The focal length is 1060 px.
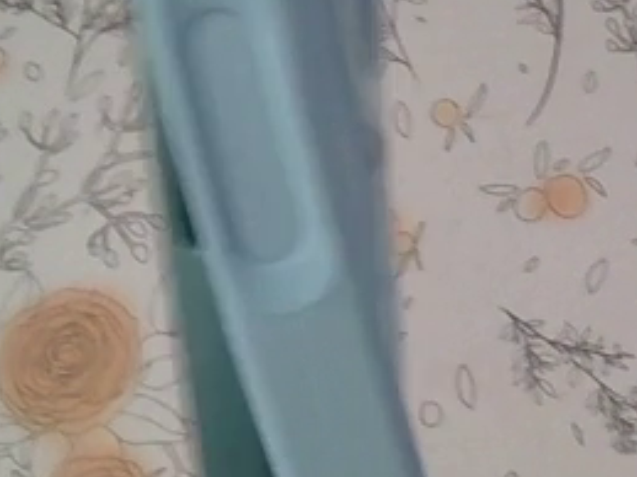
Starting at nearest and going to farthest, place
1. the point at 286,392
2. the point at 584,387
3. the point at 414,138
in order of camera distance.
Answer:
the point at 286,392 → the point at 584,387 → the point at 414,138

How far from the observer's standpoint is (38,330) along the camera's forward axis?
0.310 m

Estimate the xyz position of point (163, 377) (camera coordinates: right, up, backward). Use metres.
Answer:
(-0.039, -0.037, -0.297)

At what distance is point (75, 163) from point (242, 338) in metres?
0.245

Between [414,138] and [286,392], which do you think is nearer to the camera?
[286,392]

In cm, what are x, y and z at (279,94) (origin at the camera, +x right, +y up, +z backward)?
(-0.3, 1.1, -8.5)

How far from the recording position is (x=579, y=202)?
283 mm

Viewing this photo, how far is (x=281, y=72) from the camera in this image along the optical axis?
0.276 feet

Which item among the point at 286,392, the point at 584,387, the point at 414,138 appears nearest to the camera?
the point at 286,392

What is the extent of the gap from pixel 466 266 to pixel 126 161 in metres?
0.103

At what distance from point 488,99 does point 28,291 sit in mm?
137

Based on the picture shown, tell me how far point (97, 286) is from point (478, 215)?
10.6cm

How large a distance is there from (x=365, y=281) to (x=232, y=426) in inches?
0.68

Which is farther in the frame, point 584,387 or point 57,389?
point 57,389

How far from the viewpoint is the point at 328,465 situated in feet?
0.298

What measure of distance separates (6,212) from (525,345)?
151 millimetres

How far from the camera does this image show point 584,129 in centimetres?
29.0

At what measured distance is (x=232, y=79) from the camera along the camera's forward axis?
0.278 feet

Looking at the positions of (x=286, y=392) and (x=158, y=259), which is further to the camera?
(x=158, y=259)

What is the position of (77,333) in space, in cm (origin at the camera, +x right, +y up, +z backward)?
(-6.2, -2.6, -30.7)

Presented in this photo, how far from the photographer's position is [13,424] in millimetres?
303

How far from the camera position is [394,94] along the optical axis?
307mm

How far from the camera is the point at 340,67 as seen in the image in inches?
3.45
